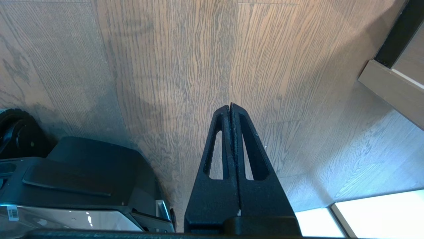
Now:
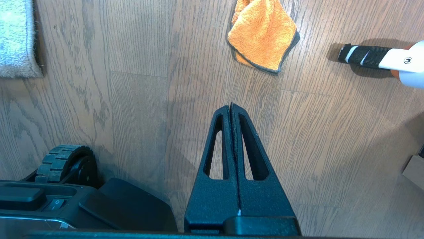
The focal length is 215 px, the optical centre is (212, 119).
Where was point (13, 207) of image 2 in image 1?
out of view
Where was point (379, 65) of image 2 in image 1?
out of view
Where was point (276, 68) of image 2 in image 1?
out of view
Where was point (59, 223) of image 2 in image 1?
[5, 207]
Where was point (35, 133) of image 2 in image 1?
out of view
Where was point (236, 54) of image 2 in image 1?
out of view
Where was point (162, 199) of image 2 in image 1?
[129, 146]
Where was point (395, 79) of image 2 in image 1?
out of view
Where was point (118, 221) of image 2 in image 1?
[81, 184]
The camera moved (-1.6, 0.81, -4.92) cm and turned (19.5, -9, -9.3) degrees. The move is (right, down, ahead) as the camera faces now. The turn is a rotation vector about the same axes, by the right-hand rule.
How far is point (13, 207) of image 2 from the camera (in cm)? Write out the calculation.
In image 1: out of view, so can't triangulate
Estimated depth ~ 32.7 cm
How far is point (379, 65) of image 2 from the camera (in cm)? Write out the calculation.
In image 1: out of view, so can't triangulate
Estimated depth ~ 34.3 cm
